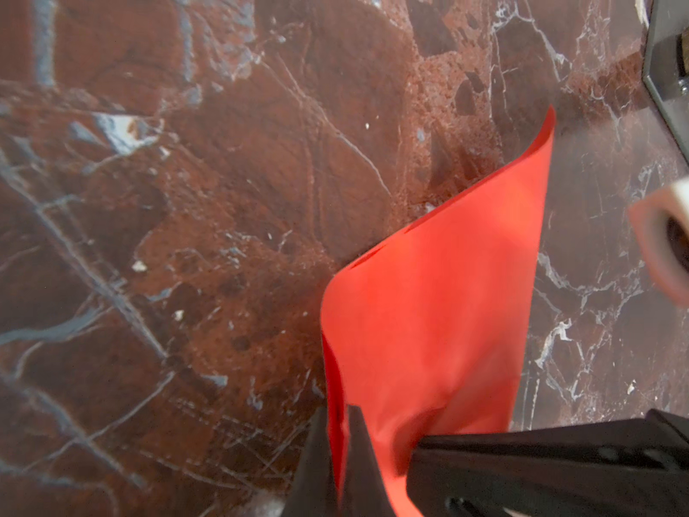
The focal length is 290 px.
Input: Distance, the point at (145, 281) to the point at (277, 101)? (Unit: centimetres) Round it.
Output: Approximately 6 centimetres.
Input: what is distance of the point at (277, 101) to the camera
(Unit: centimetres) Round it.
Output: Approximately 9 centimetres.
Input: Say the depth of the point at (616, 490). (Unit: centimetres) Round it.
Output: Approximately 7 centimetres.
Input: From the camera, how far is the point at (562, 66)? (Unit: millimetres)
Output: Approximately 184 millimetres.
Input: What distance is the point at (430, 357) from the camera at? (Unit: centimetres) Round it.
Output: Approximately 12 centimetres.
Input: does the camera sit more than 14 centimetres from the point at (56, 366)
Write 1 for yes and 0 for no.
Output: 0
